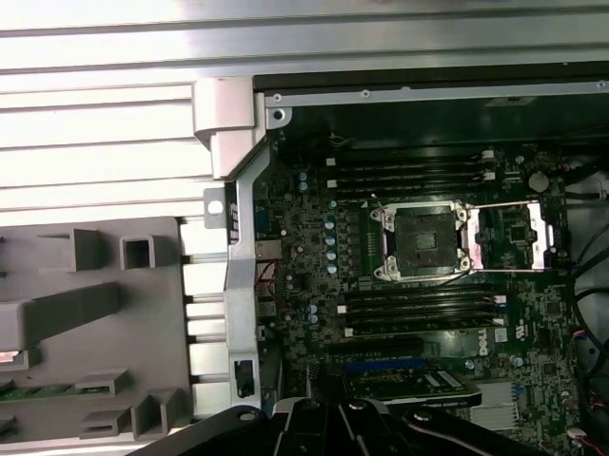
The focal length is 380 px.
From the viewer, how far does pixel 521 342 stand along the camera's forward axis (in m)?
0.36

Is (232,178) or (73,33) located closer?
(232,178)

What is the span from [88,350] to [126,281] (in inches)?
3.00

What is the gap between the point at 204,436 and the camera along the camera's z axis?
87mm

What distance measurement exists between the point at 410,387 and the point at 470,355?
0.304 ft

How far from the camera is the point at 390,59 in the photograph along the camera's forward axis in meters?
0.38

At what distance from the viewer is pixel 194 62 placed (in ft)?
1.24

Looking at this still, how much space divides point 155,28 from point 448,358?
437 mm

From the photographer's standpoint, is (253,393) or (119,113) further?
(119,113)

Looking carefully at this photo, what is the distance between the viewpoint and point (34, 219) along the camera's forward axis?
37.4 centimetres

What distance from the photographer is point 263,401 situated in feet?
0.74

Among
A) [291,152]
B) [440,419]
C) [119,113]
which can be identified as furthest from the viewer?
[119,113]

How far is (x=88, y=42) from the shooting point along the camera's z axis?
1.240ft

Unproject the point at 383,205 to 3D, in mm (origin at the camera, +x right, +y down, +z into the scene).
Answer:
(77, -26, 359)

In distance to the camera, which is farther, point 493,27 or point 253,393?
point 493,27

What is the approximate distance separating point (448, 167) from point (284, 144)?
159 mm

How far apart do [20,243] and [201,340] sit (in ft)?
0.66

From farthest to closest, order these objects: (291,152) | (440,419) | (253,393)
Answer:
(291,152)
(253,393)
(440,419)

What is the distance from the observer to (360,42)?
381 mm

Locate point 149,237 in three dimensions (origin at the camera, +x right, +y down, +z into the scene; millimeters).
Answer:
(-135, 4, 332)

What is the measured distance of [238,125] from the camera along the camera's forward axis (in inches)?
8.20

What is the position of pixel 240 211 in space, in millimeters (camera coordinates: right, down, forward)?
(-37, -13, 223)

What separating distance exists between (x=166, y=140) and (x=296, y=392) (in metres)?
0.28
